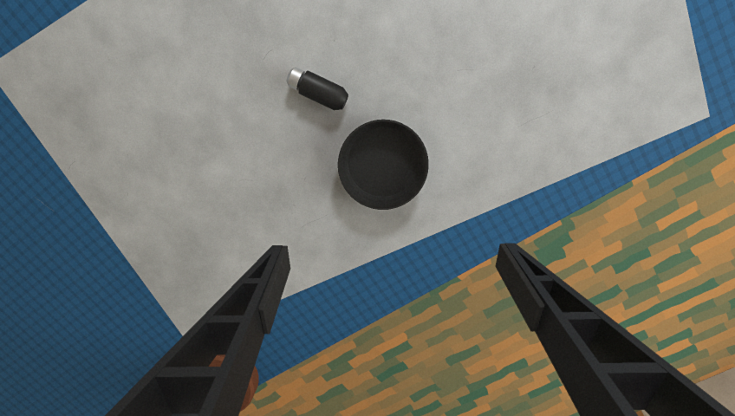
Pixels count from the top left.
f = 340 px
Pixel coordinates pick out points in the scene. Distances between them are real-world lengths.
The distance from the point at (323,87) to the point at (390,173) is 10.2 cm.
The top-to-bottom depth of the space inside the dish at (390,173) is 2.1 cm.
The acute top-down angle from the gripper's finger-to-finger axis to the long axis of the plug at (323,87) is 25°.
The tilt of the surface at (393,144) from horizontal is 0°.
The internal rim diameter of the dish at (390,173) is 8.1 cm.
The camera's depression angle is 73°.
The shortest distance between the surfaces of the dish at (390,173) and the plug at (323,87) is 2.3 cm.
